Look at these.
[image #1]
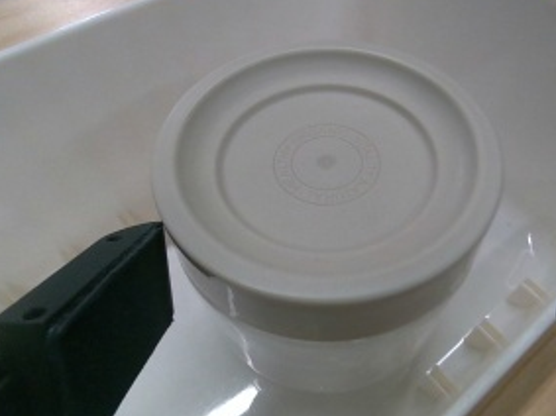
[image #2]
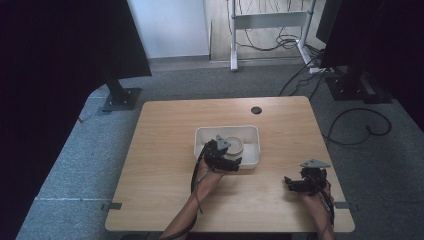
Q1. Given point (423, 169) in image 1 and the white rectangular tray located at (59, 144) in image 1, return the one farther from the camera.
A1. the white rectangular tray located at (59, 144) in image 1

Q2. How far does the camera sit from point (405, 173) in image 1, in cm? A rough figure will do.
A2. 10 centimeters

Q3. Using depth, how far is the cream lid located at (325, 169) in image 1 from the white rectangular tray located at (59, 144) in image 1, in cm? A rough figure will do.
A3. 10 centimeters

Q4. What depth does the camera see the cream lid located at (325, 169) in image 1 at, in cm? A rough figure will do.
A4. 10 centimeters

